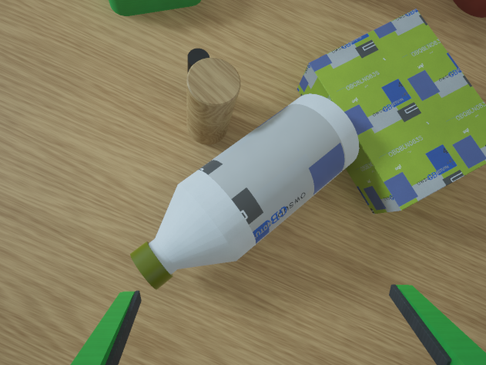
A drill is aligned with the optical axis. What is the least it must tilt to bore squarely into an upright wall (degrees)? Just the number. 72
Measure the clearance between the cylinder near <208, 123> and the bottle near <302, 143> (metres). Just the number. 0.017
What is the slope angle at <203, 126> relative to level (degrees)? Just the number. 90
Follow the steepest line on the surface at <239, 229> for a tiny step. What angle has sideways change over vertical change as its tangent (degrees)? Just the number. 58
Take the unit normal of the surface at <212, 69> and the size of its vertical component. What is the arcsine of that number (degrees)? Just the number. 90
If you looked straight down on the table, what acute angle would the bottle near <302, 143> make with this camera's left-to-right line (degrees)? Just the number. 39
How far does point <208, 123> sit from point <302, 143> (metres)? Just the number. 0.070
